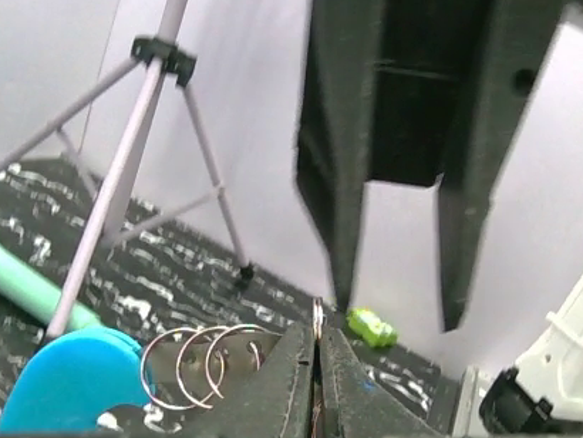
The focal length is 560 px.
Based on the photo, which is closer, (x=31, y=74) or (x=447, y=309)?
(x=447, y=309)

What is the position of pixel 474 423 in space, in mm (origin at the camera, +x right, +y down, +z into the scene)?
(233, 259, 675)

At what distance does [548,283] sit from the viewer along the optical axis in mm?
742

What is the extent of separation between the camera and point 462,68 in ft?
0.668

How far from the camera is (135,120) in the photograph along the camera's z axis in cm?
55.8

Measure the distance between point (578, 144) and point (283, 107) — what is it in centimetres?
40.6

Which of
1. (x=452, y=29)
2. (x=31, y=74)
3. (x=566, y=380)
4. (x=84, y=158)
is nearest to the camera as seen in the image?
(x=452, y=29)

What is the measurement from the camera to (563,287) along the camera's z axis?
735 mm

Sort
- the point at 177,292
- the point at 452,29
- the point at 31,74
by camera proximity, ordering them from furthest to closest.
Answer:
the point at 31,74 > the point at 177,292 > the point at 452,29

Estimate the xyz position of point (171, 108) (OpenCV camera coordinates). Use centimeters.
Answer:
(-18.9, -17.3, 91.5)

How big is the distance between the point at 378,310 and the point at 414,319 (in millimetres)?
55

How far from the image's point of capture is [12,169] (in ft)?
2.748

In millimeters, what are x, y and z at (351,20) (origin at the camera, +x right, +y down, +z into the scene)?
(19, -62, 181)

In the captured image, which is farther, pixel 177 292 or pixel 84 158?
pixel 84 158

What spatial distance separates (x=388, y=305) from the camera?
82.1cm

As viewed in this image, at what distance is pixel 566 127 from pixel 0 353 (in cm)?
68.4

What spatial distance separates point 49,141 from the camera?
93.2 centimetres

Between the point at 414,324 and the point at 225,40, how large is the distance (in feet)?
1.657

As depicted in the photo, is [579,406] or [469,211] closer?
[469,211]

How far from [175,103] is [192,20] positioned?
0.126 m

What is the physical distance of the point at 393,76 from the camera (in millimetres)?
208

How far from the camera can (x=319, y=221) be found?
208 millimetres

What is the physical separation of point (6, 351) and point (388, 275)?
20.12 inches
